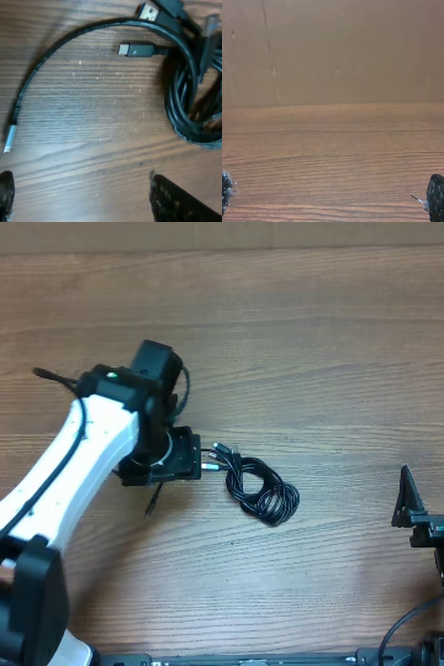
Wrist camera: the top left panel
How much more must the gripper move forward for its fingers to be level with the silvery plug at (11,138)?
A. 37 mm
B. 75 mm
B
If the jaws kept going straight ahead, would they pass within 51 mm of the coil at (217,93)?
A. No
B. Yes
A
The silvery plug at (11,138) on the left side of the tool?
A. Yes
B. No
A
How far forward, along the gripper's axis, is the coil at (217,93) from the tips of the jaws?
A. 244 mm
B. 106 mm
C. 161 mm
B
